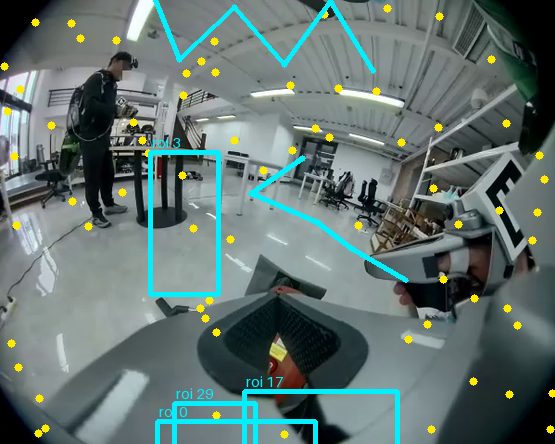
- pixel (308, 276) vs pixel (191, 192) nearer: Pixel (308, 276).
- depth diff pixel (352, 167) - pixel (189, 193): 2.79 m.
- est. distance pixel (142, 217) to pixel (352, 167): 6.22 m.
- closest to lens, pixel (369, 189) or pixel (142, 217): Pixel (142, 217).
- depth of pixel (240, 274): 0.93 m.
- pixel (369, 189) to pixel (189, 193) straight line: 4.25 m.
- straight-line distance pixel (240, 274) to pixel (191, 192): 2.07 m.
